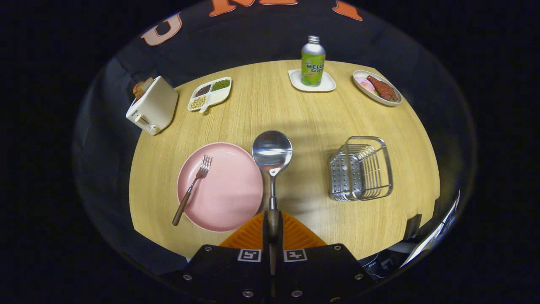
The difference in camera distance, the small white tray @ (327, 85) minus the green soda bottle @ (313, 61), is 9.5 centimeters.
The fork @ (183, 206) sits 23.2 centimeters from the camera.
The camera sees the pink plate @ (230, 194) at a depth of 26.7 centimeters.
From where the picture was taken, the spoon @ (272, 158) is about 16.1 centimeters away.
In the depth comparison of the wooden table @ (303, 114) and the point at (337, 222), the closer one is the point at (337, 222).
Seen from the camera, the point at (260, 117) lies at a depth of 33.6 centimeters.
